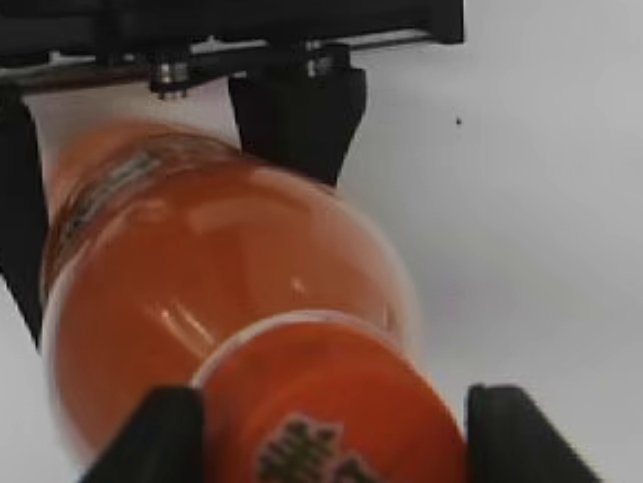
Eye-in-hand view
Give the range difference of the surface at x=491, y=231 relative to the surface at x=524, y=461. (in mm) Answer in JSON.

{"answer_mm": 278}

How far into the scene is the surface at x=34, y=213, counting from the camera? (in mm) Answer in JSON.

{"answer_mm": 237}

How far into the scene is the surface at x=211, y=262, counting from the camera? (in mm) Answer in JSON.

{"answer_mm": 153}

